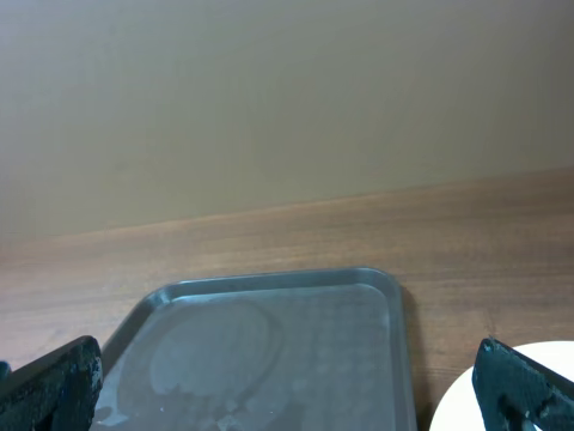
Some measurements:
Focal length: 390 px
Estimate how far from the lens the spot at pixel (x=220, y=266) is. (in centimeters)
51.9 cm
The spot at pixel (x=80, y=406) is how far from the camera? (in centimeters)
8.6 cm
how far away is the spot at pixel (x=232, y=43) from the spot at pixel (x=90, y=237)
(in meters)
0.443 m
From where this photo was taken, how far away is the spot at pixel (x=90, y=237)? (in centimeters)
72.2 cm
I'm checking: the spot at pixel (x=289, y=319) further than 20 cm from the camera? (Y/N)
Y
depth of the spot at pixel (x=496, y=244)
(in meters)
0.421 m
